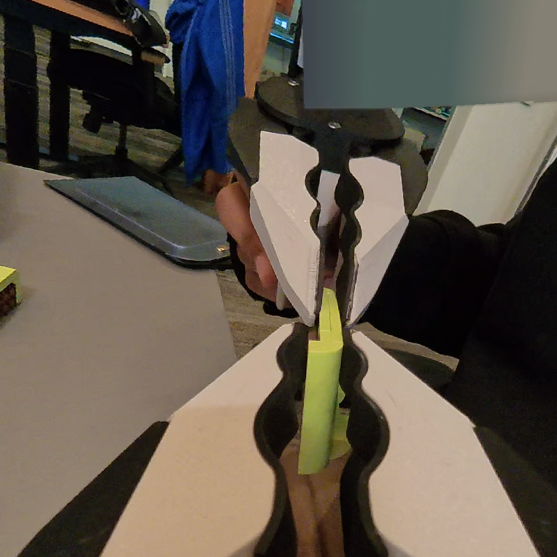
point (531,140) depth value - 2.9 m
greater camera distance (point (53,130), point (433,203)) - Point (433,203)
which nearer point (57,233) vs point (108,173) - Point (57,233)
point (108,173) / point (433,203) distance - 1.9 m
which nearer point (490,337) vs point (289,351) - Point (289,351)
